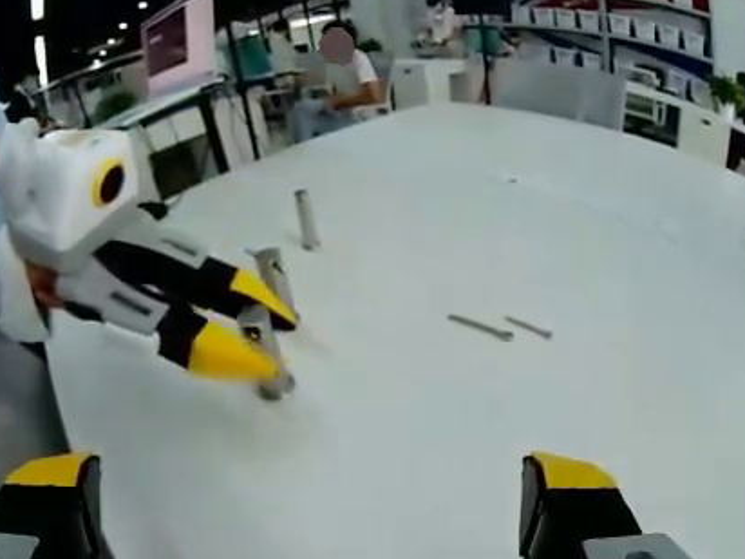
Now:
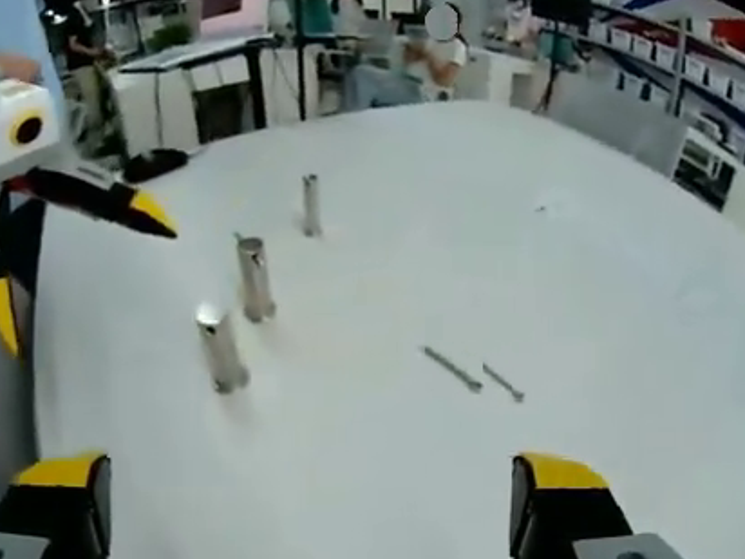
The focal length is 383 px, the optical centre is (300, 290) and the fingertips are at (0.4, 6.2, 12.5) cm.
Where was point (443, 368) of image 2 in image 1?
[472, 328]
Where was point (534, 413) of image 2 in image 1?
[564, 347]
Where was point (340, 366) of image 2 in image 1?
[377, 350]
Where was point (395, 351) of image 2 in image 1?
[423, 325]
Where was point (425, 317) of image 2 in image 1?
[440, 291]
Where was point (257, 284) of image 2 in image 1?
[281, 292]
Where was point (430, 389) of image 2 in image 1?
[465, 350]
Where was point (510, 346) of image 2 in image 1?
[524, 297]
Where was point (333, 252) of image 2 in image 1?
[336, 258]
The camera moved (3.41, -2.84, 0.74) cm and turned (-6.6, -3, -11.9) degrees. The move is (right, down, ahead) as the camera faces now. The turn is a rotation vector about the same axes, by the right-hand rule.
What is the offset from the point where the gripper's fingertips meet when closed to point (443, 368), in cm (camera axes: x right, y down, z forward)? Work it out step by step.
Same point in image 1: (472, 328)
Lens distortion: small
Without the rotation = (472, 328) rotated by (6.6, 3, 11.9) degrees = (487, 322)
Disparity in y = 322 − 368 = -46 px
Pixels from centre = 322 − 290 = 32 px
Depth = (focal length × move down − pixels from centre × move ahead) ÷ disparity = (383 × (-2.84) − 32 × 0.74) ÷ (-46) = (-1087.72 − 23.68) ÷ (-46) = -1111.4 ÷ (-46) = 24.2 cm
Right of the camera ≈ 9.6 cm
Down from the camera ≈ 5.2 cm
Offset = (right, down, depth) − fingertips = (9.6, 5.2, 24.2) − (0.4, 6.2, 12.5) = (9.2, -1.0, 11.7) cm
Would the fingertips close on that exact spot? no
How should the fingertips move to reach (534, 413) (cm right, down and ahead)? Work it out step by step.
Same point in image 1: (564, 347)
Lens distortion: noticeable, but triangulation still works here
Without the rotation = (564, 347) rotated by (6.6, 3, 11.9) degrees = (576, 360)
Disparity in y = 360 − 413 = -53 px
Pixels from centre = 360 − 290 = 70 px
Depth = (focal length × move down − pixels from centre × move ahead) ÷ disparity = (383 × (-2.84) − 70 × 0.74) ÷ (-53) = (-1087.72 − 51.8) ÷ (-53) = -1139.52 ÷ (-53) = 21.5 cm
Right of the camera ≈ 15.8 cm
Down from the camera ≈ 8.3 cm
Offset = (right, down, depth) − fingertips = (15.8, 8.3, 21.5) − (0.4, 6.2, 12.5) = (15.4, 2.1, 9.0) cm
Would the fingertips close on that exact spot? no
